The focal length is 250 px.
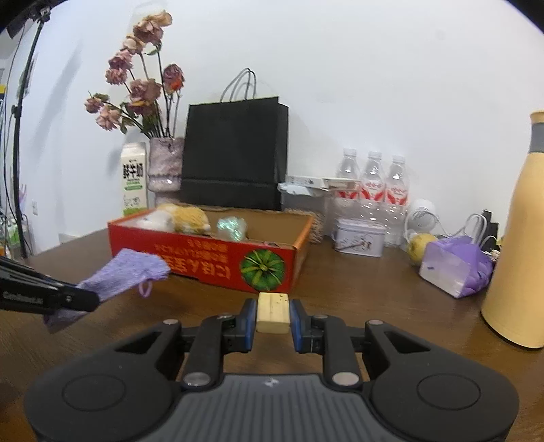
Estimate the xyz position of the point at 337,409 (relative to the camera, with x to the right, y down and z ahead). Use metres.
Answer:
(0.014, 0.036, 0.045)

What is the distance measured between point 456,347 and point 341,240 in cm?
32.8

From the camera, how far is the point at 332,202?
0.57 metres

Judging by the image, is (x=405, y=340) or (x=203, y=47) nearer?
(x=405, y=340)

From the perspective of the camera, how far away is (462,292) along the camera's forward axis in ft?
1.04

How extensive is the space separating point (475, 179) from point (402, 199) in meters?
0.25

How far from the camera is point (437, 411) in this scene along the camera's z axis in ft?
0.12

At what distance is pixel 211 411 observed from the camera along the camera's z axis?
4.4 centimetres

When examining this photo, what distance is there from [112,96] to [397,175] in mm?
1032

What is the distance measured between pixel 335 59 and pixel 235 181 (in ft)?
1.39

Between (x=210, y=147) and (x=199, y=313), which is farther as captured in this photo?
(x=210, y=147)

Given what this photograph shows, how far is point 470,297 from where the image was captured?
32.6 centimetres

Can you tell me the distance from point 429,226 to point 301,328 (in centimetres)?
55.3

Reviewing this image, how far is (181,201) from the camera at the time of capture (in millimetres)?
614

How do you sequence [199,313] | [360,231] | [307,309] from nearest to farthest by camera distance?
[199,313]
[307,309]
[360,231]

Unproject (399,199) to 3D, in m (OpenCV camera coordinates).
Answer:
(0.293, -0.106, 0.529)

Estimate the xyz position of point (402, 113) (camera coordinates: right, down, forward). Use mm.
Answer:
(325, -332, 513)

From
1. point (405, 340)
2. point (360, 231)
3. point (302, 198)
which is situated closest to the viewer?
point (405, 340)

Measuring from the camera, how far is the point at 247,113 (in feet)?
1.69

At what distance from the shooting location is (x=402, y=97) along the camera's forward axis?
1.638ft

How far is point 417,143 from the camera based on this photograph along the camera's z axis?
525mm

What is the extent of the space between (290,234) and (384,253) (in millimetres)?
215

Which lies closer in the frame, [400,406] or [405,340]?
[400,406]
